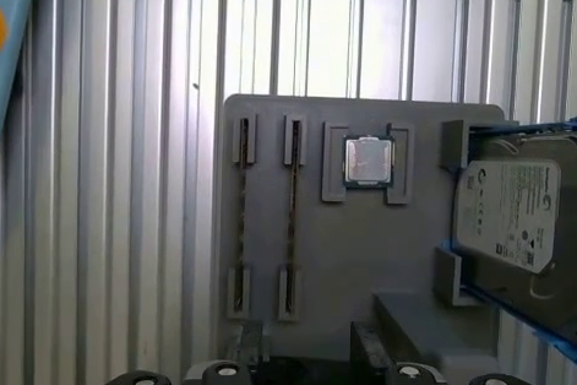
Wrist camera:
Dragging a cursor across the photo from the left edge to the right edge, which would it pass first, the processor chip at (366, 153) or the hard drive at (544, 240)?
the processor chip

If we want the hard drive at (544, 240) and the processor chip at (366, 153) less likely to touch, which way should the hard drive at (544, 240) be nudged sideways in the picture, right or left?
right

